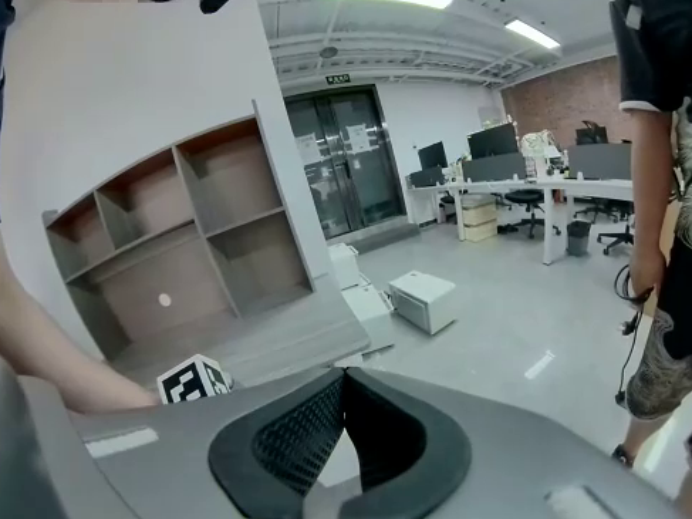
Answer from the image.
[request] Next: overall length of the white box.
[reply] approximately 0.49 m
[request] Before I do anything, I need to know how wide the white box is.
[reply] approximately 0.35 m
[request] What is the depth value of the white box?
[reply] approximately 1.21 m
